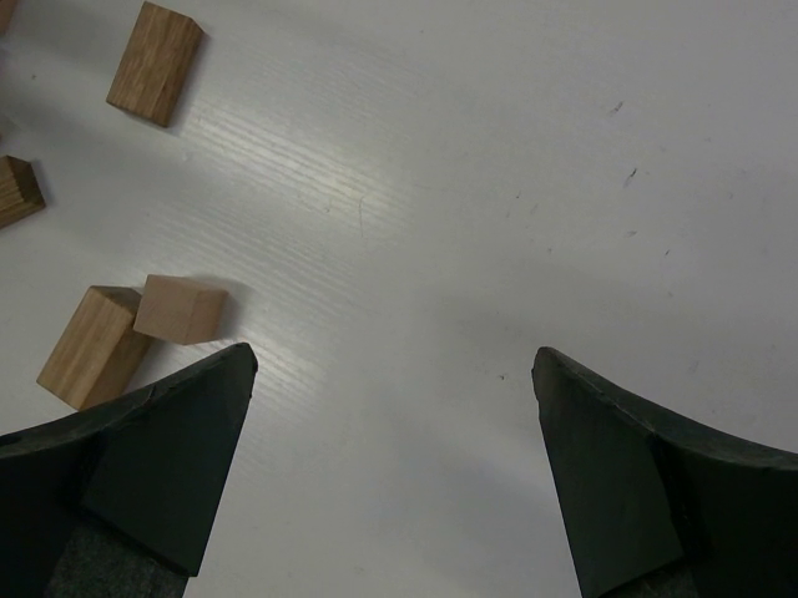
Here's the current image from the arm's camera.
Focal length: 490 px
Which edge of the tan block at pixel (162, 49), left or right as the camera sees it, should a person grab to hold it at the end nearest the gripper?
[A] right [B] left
[A] right

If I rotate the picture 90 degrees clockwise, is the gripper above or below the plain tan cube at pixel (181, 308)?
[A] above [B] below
[B] below

